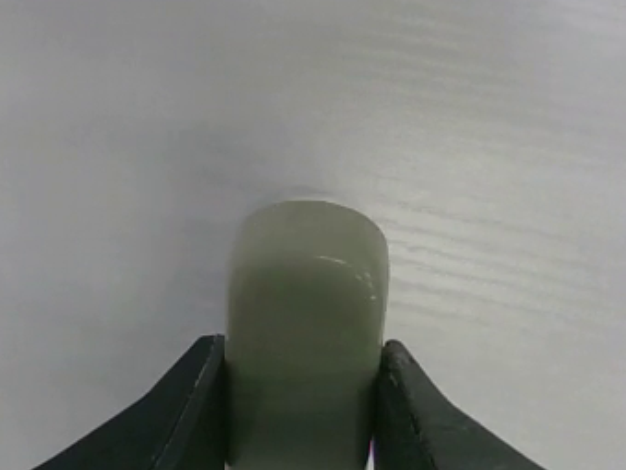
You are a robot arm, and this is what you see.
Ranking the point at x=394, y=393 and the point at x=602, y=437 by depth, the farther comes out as the point at x=602, y=437.
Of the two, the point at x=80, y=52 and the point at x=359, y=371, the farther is the point at x=80, y=52.
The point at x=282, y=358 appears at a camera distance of 12.3 centimeters.
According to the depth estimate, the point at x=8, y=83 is 20.1 centimeters from the camera.
